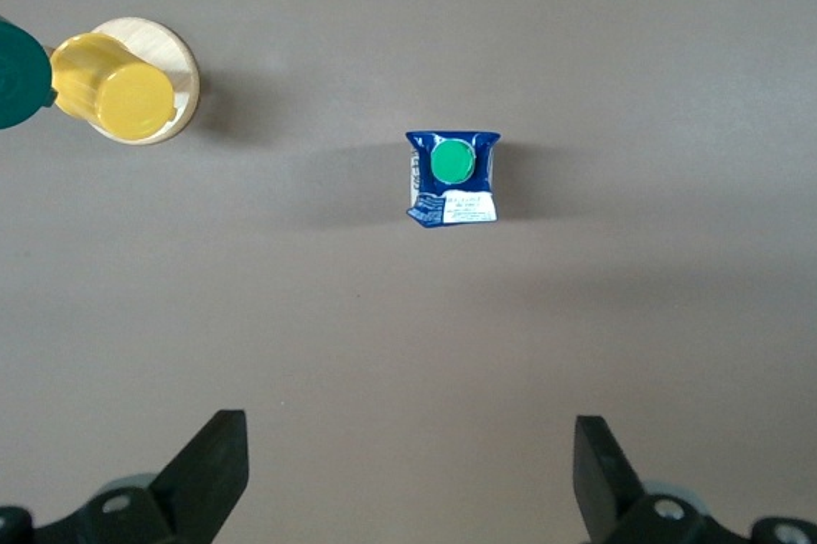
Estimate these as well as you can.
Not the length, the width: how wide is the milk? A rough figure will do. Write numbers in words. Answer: two inches
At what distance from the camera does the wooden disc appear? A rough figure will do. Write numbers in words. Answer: twenty-three inches
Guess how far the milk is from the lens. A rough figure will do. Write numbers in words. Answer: sixteen inches
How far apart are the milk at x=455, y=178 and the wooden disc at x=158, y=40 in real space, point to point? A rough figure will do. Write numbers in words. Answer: fifteen inches
